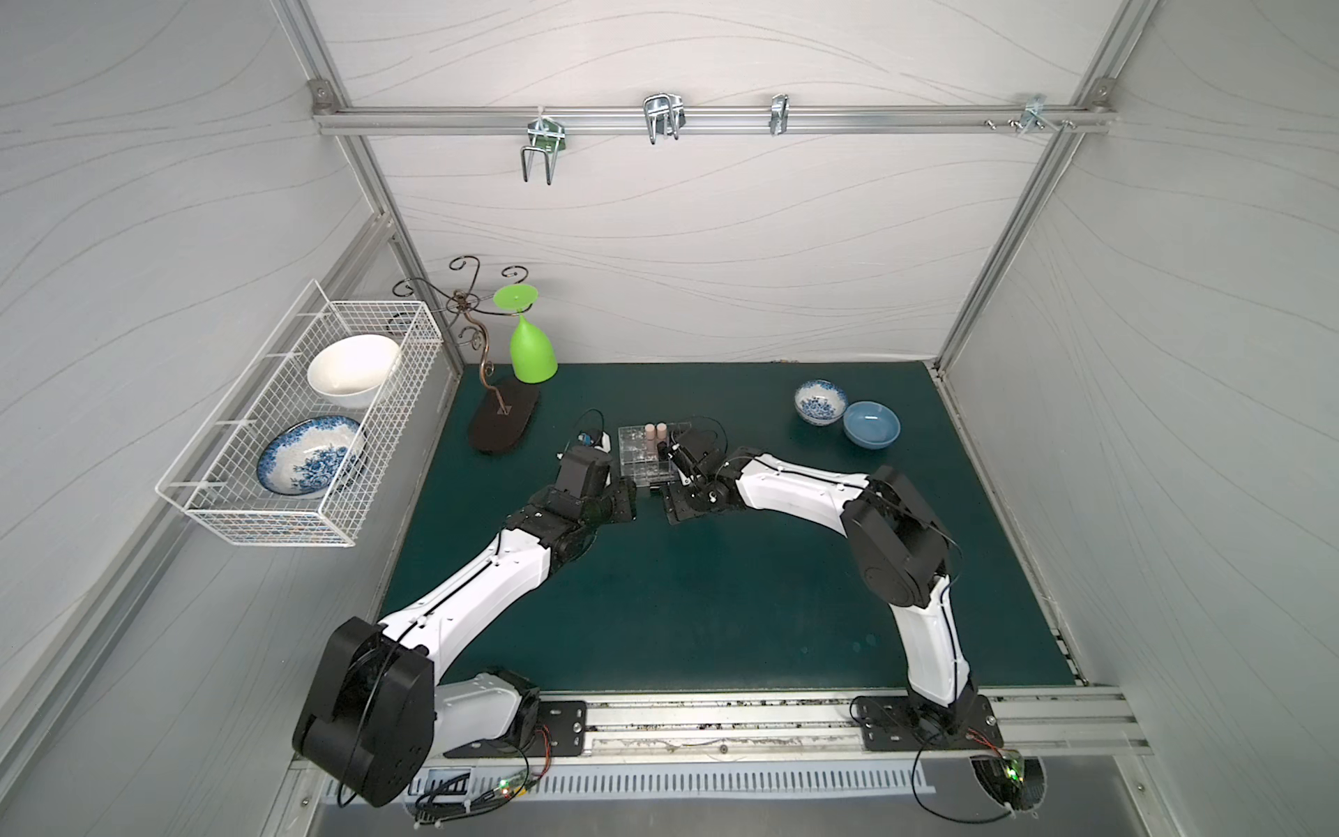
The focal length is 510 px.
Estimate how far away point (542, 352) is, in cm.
94.2
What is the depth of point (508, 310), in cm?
87.3
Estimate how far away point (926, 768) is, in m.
0.720
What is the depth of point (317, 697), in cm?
42.1
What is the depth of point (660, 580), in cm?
91.2
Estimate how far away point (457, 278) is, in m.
0.939
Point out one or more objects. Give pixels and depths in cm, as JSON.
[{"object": "left base cables", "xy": [434, 808], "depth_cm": 69.2}, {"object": "white cable duct", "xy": [572, 781], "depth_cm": 70.7}, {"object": "metal clip hook", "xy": [780, 116], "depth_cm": 80.2}, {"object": "blue floral plate", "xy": [301, 457], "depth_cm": 65.3}, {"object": "blue floral bowl", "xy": [819, 402], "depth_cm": 114.6}, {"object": "right base cable", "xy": [943, 816], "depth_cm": 65.9}]
